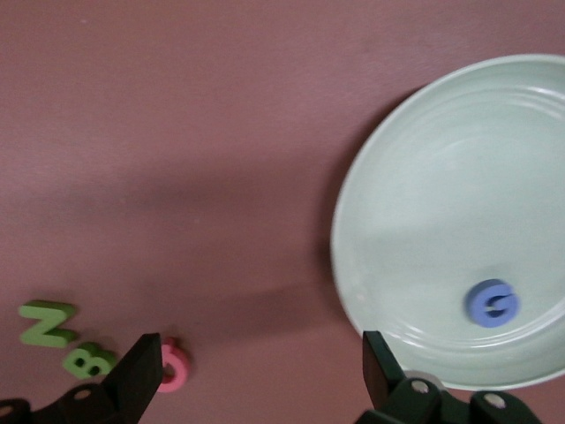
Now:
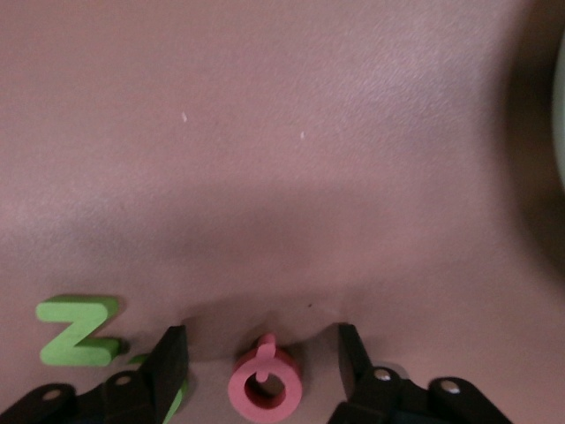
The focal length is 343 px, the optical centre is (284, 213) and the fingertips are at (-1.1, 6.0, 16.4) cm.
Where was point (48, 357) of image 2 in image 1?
[25, 339]
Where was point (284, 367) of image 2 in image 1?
[176, 359]
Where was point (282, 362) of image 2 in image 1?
[174, 356]
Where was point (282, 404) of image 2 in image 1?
[173, 381]
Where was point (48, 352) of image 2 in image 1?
[24, 335]
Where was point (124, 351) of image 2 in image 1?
[76, 338]
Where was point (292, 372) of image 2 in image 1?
[181, 362]
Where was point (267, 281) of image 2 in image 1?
[171, 306]
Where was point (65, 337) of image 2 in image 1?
[37, 328]
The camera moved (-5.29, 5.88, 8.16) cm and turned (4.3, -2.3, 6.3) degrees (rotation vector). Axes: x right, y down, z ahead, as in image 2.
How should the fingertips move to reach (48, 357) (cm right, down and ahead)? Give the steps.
In image 1: (25, 339)
Lens distortion: small
With the camera's turn undone = (25, 339) rotated by (-4.3, 2.3, -6.3) degrees = (54, 392)
Parallax in y = 392 - 357 = 35 px
Pixels from centre = 392 - 213 = 179 px
Depth = (focal length × move down - pixels from centre × move ahead) / parallax = (343 × 5.88 - 179 × 8.16) / 35 = (2016.84 - 1460.64) / 35 = 556.2 / 35 = 15.9 cm
Right of the camera = (x - centre x) × depth / focal length = (48 - 284) × 15.9 / 343 = -10.9 cm
Down from the camera = (y - centre y) × depth / focal length = (357 - 213) × 15.9 / 343 = 6.7 cm
Offset = (right, down, depth) - fingertips = (-10.9, 6.7, 15.9) - (-1.1, 6.0, 16.4) = (-9.8, 0.7, -0.5) cm
Between the fingers? no
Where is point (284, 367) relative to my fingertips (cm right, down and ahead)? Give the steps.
In image 1: (176, 359)
Lens distortion: small
With the camera's turn undone = (176, 359) rotated by (-4.3, 2.3, -6.3) degrees = (206, 399)
Parallax in x = 206 - 284 = -78 px
Pixels from centre = 206 - 284 = -78 px
Depth = (focal length × move right - pixels from centre × move ahead) / parallax = (343 × (-5.29) - (-78) × 8.16) / (-78) = (-1814.47 - (-636.48)) / (-78) = -1177.99 / (-78) = 15.1 cm
Right of the camera = (x - centre x) × depth / focal length = (284 - 284) × 15.1 / 343 = 0.0 cm
Down from the camera = (y - centre y) × depth / focal length = (367 - 213) × 15.1 / 343 = 6.8 cm
Offset = (right, down, depth) - fingertips = (0.0, 6.8, 15.1) - (-1.1, 6.0, 16.4) = (1.1, 0.8, -1.3) cm
Between the fingers? yes
